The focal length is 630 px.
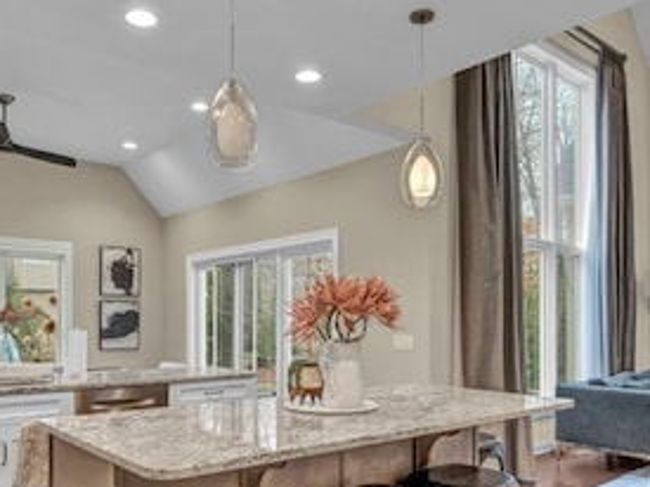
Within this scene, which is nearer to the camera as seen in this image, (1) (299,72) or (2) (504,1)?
(2) (504,1)

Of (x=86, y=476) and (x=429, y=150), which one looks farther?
(x=429, y=150)

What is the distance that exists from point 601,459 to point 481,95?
347 centimetres

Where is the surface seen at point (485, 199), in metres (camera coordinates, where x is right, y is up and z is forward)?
(1.21, 0.30, 4.96)

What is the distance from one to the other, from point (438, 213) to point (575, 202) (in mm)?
3080

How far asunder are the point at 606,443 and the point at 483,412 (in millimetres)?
3497

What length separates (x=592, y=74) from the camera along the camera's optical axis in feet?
24.1

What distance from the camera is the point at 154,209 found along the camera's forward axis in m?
7.23

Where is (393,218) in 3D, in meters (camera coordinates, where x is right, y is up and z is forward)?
(0.50, 0.16, 4.83)

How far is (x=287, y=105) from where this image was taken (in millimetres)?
4157

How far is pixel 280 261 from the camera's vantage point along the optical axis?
5.80 metres

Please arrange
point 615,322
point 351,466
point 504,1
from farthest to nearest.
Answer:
point 615,322, point 504,1, point 351,466

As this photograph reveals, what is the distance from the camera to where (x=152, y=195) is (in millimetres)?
7054

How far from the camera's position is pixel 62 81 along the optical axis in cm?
468

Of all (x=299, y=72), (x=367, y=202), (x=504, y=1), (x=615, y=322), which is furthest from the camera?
(x=615, y=322)

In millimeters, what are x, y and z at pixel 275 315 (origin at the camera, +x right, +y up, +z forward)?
(-481, -705, 5899)

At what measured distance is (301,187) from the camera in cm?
560

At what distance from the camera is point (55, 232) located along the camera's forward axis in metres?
6.42

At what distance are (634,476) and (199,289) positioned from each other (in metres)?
4.52

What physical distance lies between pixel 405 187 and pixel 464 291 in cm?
181

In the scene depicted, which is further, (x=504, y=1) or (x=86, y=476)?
(x=504, y=1)

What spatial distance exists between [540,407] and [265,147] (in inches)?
138

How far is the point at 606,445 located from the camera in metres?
5.26
